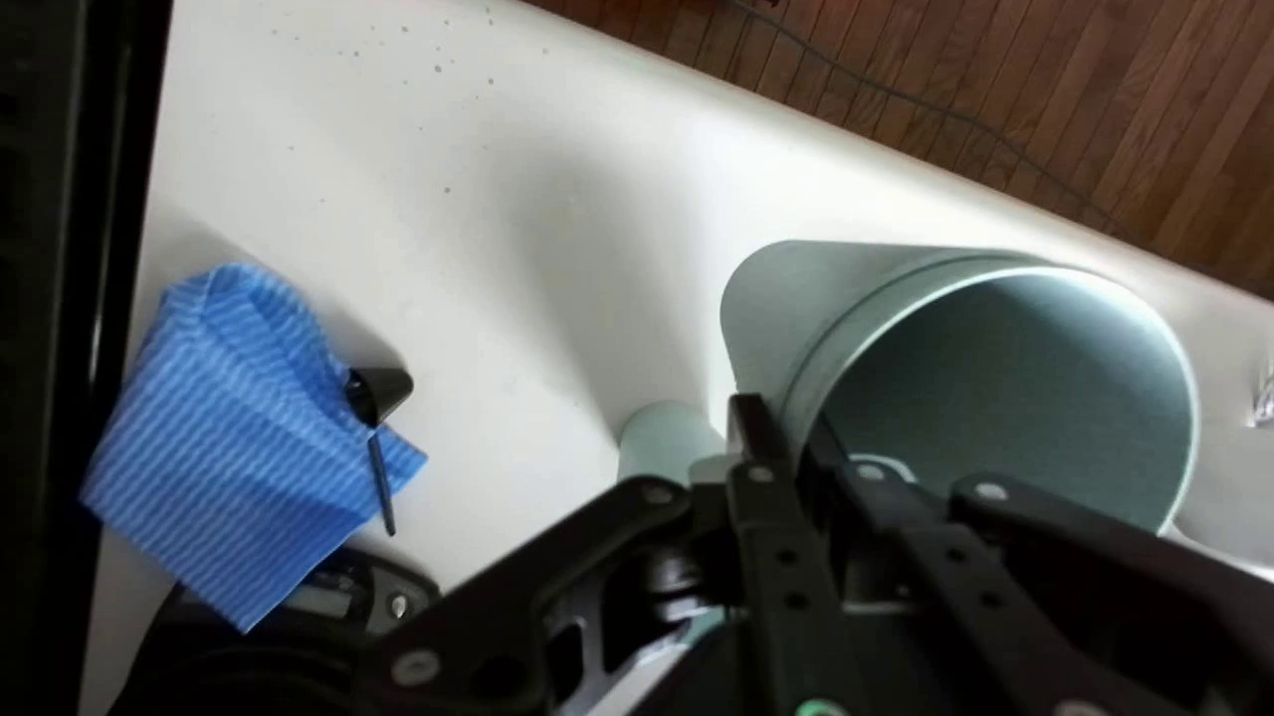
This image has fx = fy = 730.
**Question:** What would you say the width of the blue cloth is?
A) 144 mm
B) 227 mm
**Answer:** A

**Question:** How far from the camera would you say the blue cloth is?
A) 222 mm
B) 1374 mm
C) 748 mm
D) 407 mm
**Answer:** D

